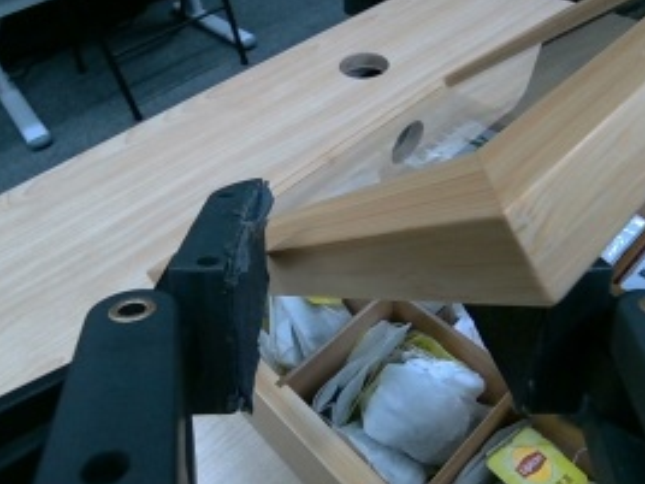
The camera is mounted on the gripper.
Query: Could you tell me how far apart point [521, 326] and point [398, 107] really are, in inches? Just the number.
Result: 15.8
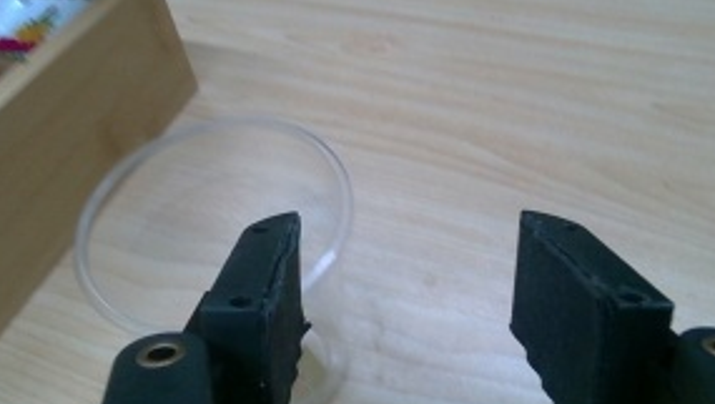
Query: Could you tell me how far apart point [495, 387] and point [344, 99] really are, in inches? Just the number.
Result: 6.9
